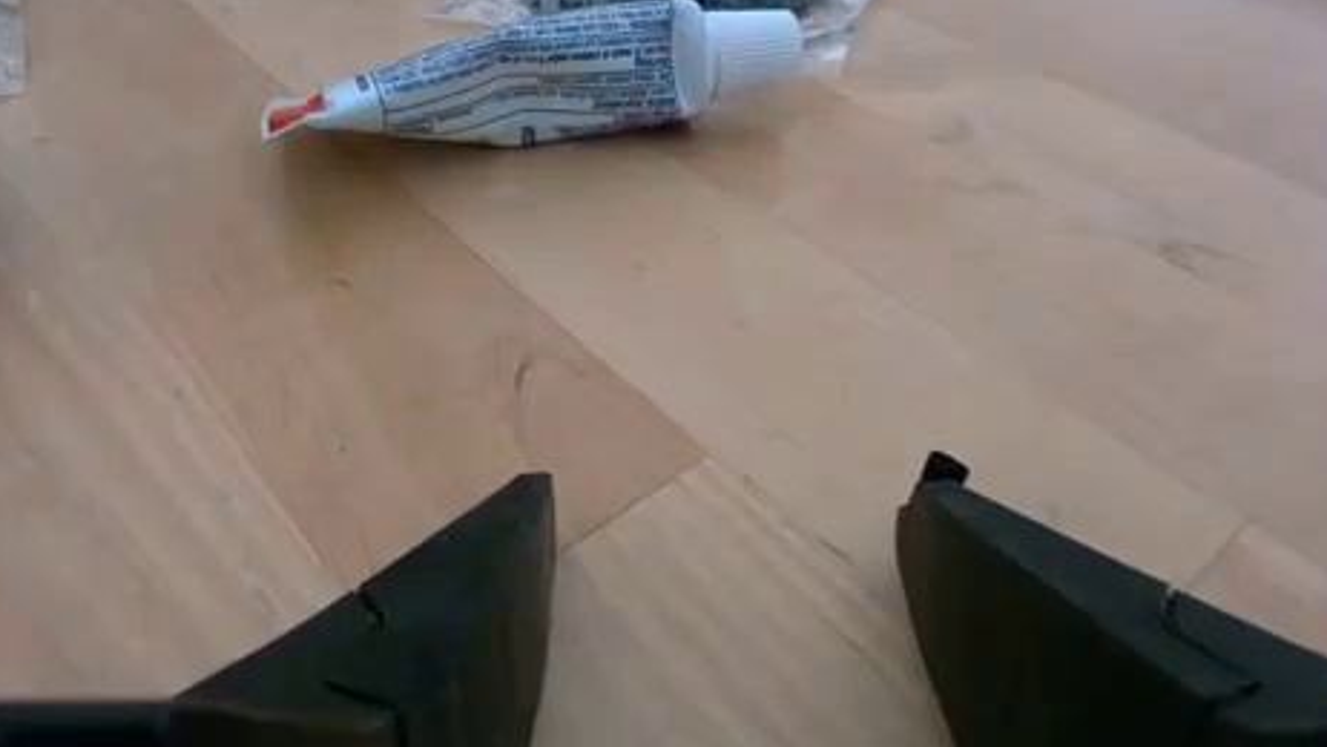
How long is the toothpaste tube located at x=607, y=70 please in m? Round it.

0.10 m.

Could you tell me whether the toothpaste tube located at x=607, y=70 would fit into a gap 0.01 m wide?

No.

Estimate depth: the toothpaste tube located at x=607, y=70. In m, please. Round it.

0.17 m.

